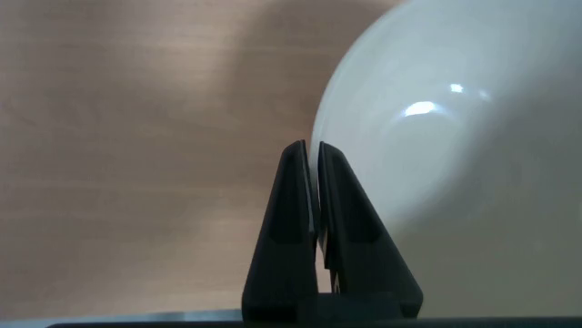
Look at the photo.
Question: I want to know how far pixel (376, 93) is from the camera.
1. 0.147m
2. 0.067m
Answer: 1

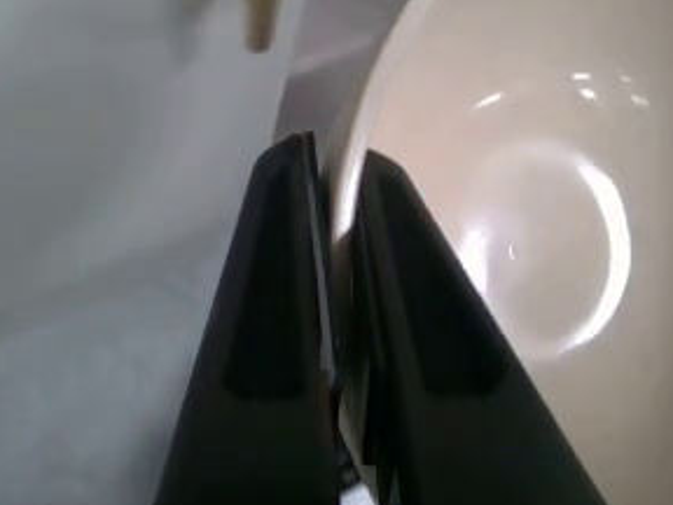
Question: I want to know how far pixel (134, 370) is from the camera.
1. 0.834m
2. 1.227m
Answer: 1

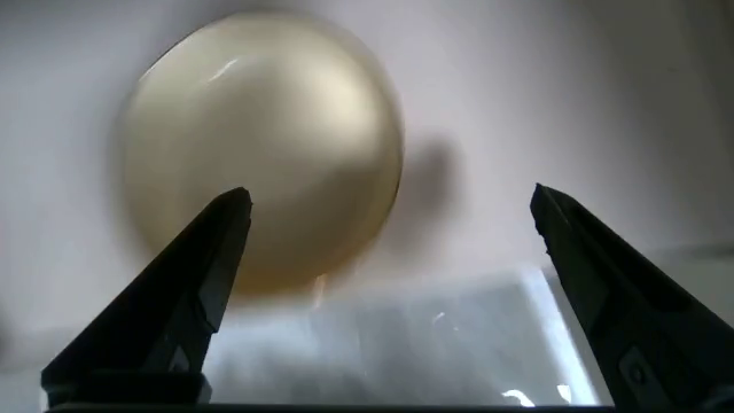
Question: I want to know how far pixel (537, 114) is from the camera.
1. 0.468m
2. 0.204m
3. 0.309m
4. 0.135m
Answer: 2

